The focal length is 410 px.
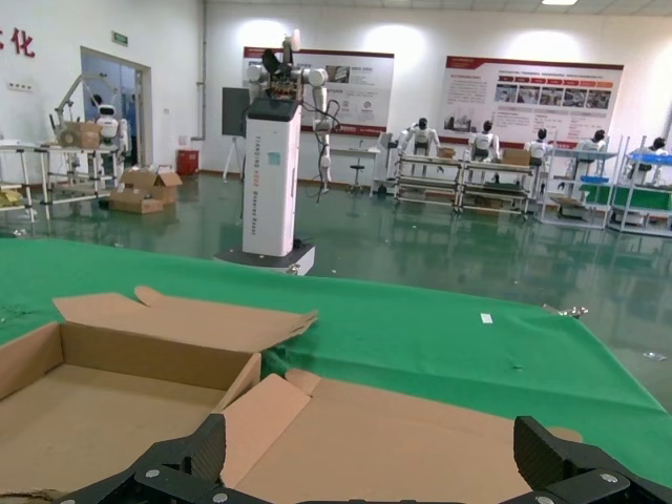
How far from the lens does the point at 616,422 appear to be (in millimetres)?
449

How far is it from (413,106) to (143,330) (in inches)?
251.69

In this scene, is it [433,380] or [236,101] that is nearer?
[433,380]

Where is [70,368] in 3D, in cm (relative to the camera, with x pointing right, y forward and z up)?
(-31.6, 48.1, -13.4)

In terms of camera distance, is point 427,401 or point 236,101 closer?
point 427,401

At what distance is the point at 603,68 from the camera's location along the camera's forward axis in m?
5.683

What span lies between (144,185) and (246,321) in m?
4.805

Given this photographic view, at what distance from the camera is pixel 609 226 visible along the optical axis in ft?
17.441

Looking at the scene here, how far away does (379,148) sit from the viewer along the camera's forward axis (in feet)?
20.592

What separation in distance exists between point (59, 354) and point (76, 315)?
0.051 metres

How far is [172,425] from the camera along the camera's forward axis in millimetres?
402

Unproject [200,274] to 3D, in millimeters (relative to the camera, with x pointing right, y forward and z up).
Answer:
(-273, 813, -40)

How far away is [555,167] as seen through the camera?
566.2 cm

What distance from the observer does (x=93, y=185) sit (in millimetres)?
4956

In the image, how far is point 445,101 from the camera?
6.163m

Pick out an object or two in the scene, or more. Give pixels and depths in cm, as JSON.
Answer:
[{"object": "lid panel", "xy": [408, 432], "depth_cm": 40.6}]

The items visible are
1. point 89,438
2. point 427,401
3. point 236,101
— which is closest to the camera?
point 89,438

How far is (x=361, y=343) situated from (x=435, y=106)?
627.7 centimetres
